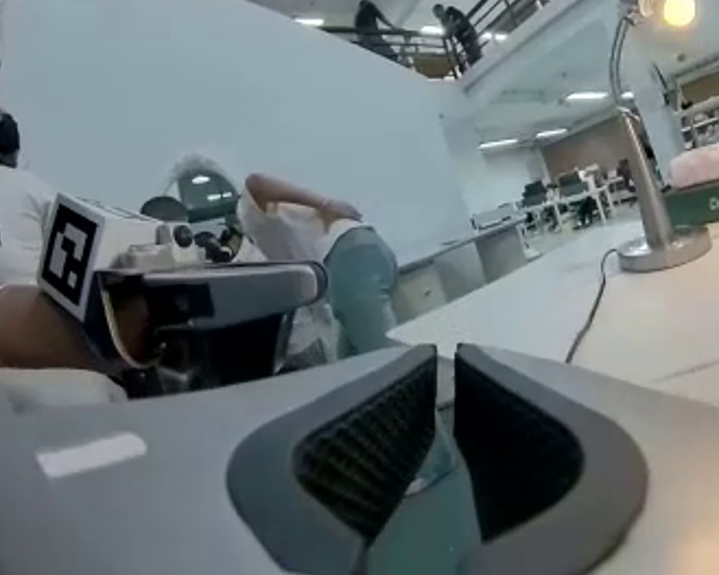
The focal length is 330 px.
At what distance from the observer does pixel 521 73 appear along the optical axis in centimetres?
298.2

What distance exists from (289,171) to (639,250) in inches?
73.37

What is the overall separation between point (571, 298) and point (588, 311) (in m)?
0.07

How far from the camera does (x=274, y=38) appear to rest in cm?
181.0

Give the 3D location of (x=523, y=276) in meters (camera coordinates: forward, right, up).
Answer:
(0.630, 0.331, 0.009)

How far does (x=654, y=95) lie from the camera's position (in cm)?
173.5

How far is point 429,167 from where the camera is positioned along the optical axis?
225.1 centimetres

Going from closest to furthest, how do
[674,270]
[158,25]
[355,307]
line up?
[674,270] < [355,307] < [158,25]

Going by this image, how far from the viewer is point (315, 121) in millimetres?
1953

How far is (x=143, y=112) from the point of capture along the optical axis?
160.4 centimetres

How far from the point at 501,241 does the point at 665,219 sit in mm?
1523

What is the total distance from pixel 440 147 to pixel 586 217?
5.67 metres

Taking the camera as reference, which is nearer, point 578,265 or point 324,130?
point 578,265

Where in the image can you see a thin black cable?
(595, 302)

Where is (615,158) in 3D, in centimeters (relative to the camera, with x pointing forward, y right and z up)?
(585.4, 601.4, 275.7)

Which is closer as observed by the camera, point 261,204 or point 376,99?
point 261,204

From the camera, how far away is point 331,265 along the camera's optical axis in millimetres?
1092

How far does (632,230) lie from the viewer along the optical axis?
58.7 centimetres
